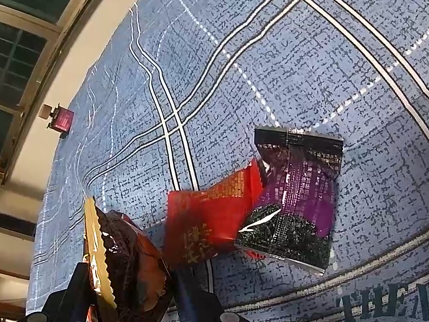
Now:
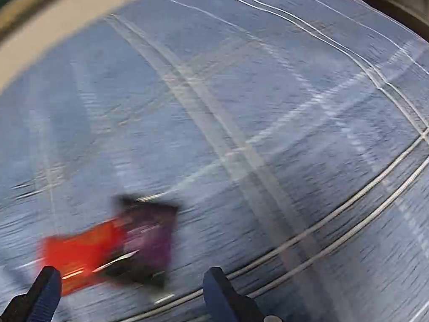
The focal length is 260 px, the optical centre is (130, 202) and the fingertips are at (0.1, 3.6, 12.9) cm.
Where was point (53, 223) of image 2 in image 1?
[180, 174]
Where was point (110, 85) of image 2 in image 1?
[224, 5]
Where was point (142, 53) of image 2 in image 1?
out of view
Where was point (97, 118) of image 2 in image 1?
[217, 44]
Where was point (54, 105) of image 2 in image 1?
[163, 42]
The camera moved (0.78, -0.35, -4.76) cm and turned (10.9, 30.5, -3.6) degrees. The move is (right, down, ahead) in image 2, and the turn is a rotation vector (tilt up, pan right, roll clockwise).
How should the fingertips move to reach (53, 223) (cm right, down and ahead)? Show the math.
Same point in image 1: (180, 174)
Lens distortion: too large to triangulate
Depth by eye ≈ 22.4 cm
Right of the camera ≈ -6.8 cm
Down from the camera ≈ 1.8 cm
From the fingertips = (right, down, depth) − fingertips = (-6.8, 1.8, 22.4) − (0.1, 3.6, 12.9) = (-6.9, -1.8, 9.5) cm
Between the fingers? no
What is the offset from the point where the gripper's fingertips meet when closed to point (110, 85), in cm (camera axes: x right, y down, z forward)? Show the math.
Same point in image 1: (224, 5)
Lens distortion: too large to triangulate
Depth by eye ≈ 24.0 cm
Right of the camera ≈ -2.0 cm
Down from the camera ≈ -11.7 cm
From the fingertips = (right, down, depth) − fingertips = (-2.0, -11.7, 24.0) − (0.1, 3.6, 12.9) = (-2.1, -15.3, 11.1) cm
Between the fingers? no
